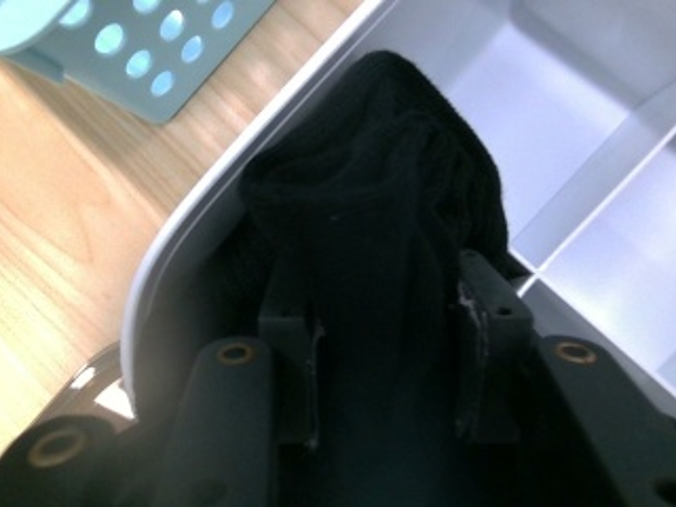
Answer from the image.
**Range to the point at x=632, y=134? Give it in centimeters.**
It's roughly 13.1 cm from the lens.

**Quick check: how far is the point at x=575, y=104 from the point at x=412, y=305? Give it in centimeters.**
My estimate is 11.7 cm.

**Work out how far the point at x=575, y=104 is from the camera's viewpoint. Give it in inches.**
Roughly 6.2 in.

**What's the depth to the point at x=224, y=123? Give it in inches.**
6.7 in.

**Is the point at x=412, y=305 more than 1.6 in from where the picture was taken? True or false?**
True

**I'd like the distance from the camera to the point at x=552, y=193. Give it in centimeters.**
I'd say 15.6 cm.

